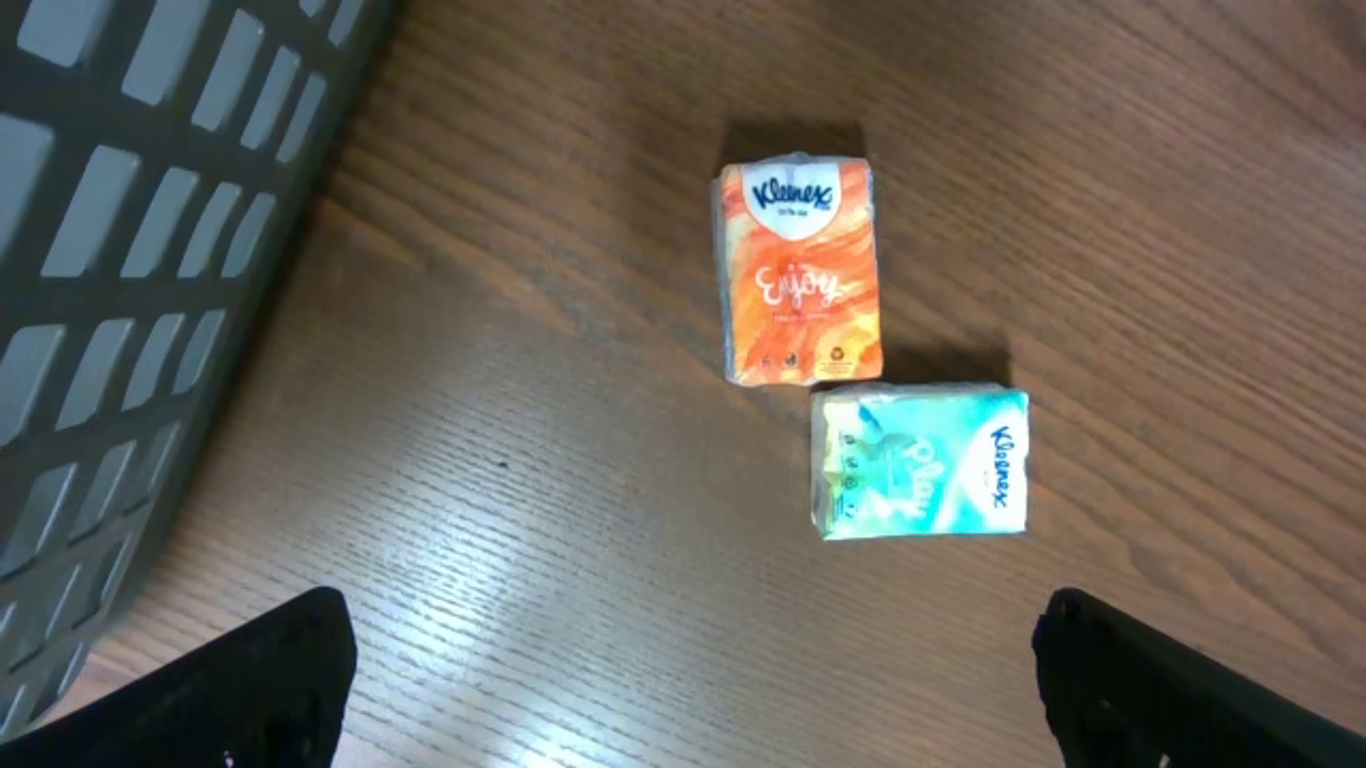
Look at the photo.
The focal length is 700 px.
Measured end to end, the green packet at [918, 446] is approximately 7 cm.
